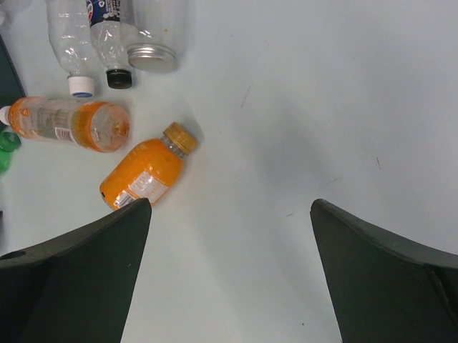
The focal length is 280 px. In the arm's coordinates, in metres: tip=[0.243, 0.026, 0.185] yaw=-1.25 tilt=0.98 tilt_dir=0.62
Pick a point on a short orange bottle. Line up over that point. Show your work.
Short orange bottle: at (143, 174)
Spot straight below the gripper: (294, 192)
Offset right in the image ≈ -0.147 m
Offset up in the image ≈ 0.019 m
Image right, in the arm's axes = (cos(yaw), sin(yaw)) = (cos(-1.25), sin(-1.25)) = (0.315, -0.949)
Image up, in the arm's axes = (-sin(yaw), cos(yaw)) = (0.949, 0.315)
Move = offset right × image right + offset up × image up = -0.147 × (0.315, -0.949) + 0.019 × (0.949, 0.315) = (-0.028, 0.145) m
New position = tip + move = (0.243, 0.026) + (-0.028, 0.145) = (0.215, 0.171) m
Length of the move = √((-0.028)² + 0.145²) = 0.148 m
Lined up already (within 0.02 m)? 0.148 ≥ 0.02, so no
